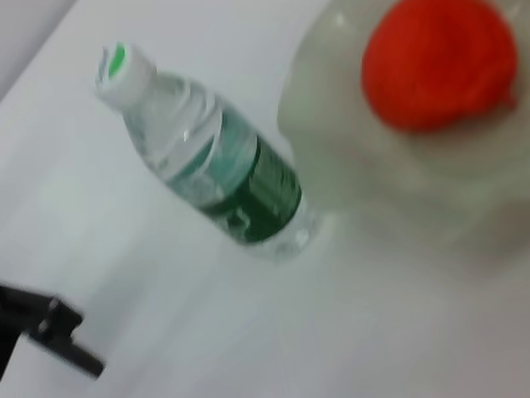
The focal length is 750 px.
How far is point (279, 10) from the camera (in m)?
0.609
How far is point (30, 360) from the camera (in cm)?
59.2
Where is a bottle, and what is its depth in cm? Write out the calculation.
Location: (211, 158)
Endpoints: (168, 187), (238, 110)
Size in the image = √((238 − 168)² + (187 − 110)²) = 104 px
Actual size ≈ 5.9 cm
Depth = focal length × actual size ÷ size in the image = 750 × 5.9 ÷ 104 = 42.5 cm
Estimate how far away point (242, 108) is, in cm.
58.1
